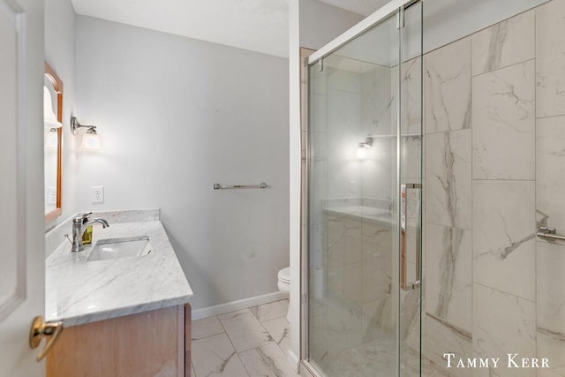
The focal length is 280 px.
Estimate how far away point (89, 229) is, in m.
1.639
